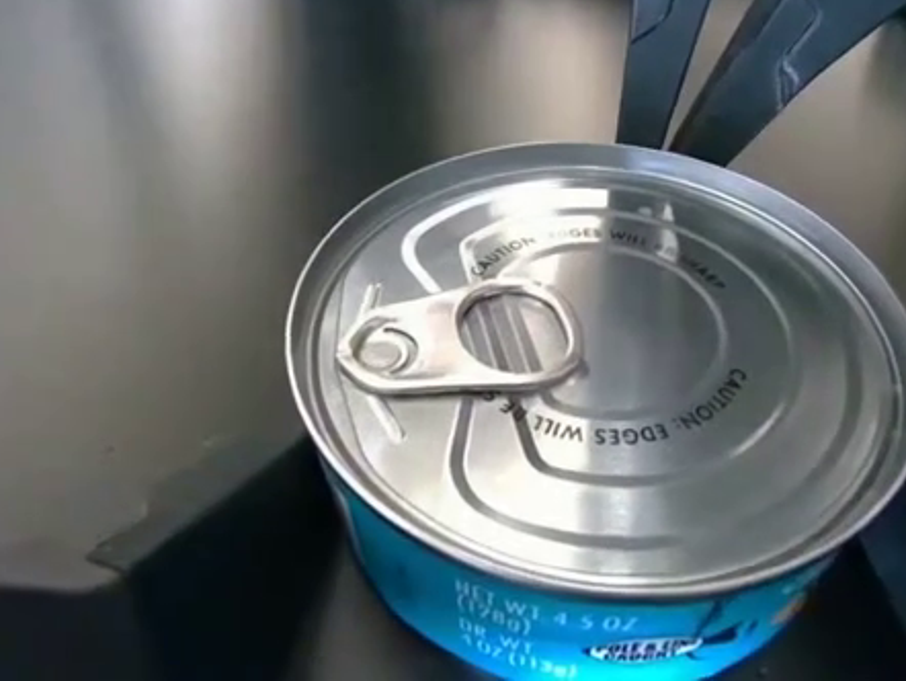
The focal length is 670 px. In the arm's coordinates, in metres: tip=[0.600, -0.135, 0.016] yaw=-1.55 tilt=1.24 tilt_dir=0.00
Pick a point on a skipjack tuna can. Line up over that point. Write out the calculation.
Skipjack tuna can: pixel (609, 366)
Where the gripper would land: (591, 433)
Offset right in the image ≈ -0.002 m
Offset up in the image ≈ -0.013 m, ignoring height (the point only appears above the landing spot because of the viewpoint)
Image right, in the arm's axes = (cos(yaw), sin(yaw)) = (cos(-1.55), sin(-1.55)) = (0.021, -1.000)
Image up, in the arm's axes = (-sin(yaw), cos(yaw)) = (1.000, 0.021)
Move = offset right · image right + offset up · image up = -0.002 · (0.021, -1.000) + (-0.013) · (1.000, 0.021) = (-0.013, 0.002) m
Target = tip + move = (0.600, -0.135) + (-0.013, 0.002) = (0.587, -0.133) m
Distance to move = √((-0.013)² + 0.002²) = 0.013 m
Lined up before the move (within 0.02 m)? 0.013 < 0.02, so yes
